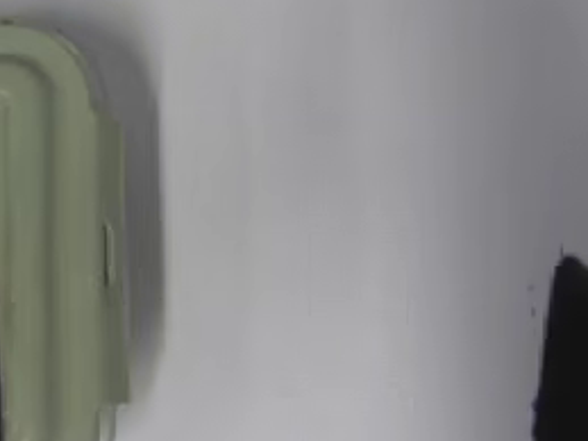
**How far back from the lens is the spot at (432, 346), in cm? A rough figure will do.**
Somewhere near 36 cm.

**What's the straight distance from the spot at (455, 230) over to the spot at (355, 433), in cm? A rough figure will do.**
About 7 cm apart.

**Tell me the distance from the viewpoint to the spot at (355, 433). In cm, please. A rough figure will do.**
Estimated at 36 cm.

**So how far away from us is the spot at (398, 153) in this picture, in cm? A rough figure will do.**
Roughly 37 cm from the viewpoint.

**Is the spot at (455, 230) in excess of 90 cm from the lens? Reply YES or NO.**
NO

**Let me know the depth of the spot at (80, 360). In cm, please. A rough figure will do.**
Looks like 31 cm.

